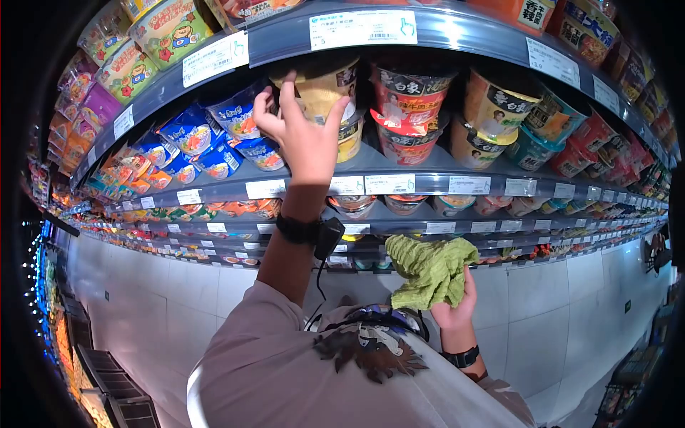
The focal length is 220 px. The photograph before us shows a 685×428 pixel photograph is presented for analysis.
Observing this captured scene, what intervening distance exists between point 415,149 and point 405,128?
5.0 centimetres

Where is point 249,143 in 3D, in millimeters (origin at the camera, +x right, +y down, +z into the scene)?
(-182, -130, 340)

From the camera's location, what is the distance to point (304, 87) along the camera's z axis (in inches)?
9.31

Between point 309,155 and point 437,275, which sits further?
point 437,275

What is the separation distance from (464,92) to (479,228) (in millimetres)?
487

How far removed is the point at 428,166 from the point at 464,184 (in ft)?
0.276

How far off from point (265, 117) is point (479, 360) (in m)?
0.568

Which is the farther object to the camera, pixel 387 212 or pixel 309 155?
pixel 387 212

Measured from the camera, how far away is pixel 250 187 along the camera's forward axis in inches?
17.17

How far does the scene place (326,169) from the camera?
0.292m

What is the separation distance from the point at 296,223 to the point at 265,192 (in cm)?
17.6

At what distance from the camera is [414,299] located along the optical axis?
33.4cm

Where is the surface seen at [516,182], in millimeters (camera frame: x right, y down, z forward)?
(356, -76, 375)

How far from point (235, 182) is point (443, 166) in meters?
0.459

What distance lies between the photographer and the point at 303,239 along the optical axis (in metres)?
0.325

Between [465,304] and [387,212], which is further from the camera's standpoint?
[387,212]

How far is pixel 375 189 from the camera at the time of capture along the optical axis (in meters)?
0.419

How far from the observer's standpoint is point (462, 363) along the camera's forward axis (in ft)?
1.039

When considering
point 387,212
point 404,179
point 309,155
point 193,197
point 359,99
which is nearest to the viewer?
point 309,155

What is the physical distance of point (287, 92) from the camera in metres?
0.216

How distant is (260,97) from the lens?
0.231m

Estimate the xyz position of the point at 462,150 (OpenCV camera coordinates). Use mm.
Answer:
(208, -126, 363)

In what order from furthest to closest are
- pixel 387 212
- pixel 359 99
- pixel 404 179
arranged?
pixel 387 212
pixel 404 179
pixel 359 99
